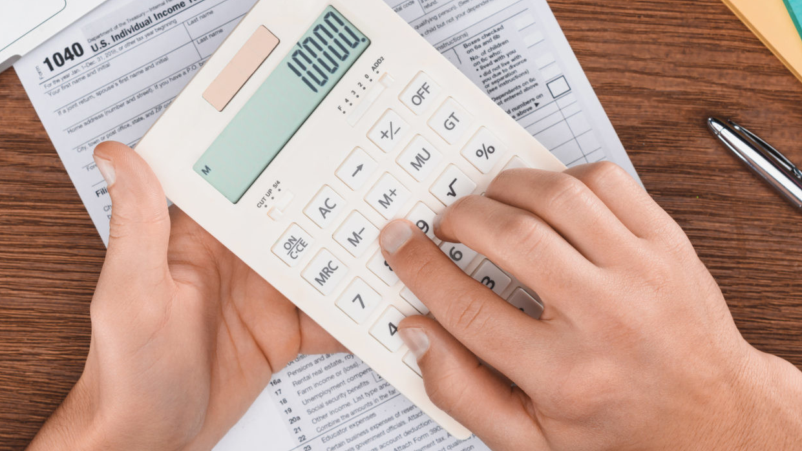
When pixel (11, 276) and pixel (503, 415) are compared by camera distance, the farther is pixel (11, 276).
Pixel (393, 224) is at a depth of 319 mm.
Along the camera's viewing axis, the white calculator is 323 mm out.
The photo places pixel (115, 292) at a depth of 323 mm.
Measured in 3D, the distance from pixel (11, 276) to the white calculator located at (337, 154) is 150 mm.
